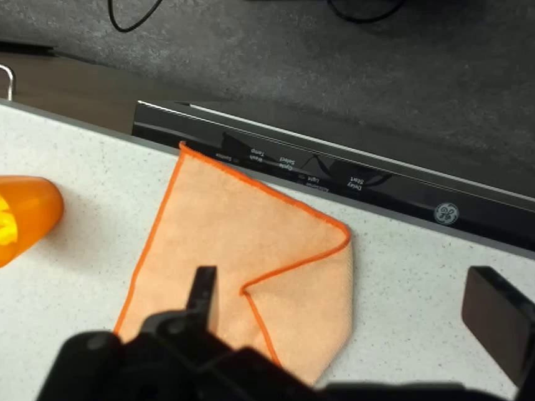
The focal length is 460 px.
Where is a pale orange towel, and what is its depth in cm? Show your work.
Pixel: (231, 226)
Opposite edges: (147, 240), (350, 316)
Size in the image = sqrt((350 - 147)**2 + (316 - 240)**2) = 217 px
Real size ~ 19.6 cm
Distance from the camera = focal length * real size / size in the image = 460 * 19.6 / 217 = 41.5 cm
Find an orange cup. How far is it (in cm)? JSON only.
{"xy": [30, 193], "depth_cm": 39.7}
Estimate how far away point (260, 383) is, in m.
0.088
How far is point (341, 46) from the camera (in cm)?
106.6
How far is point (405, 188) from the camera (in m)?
0.417
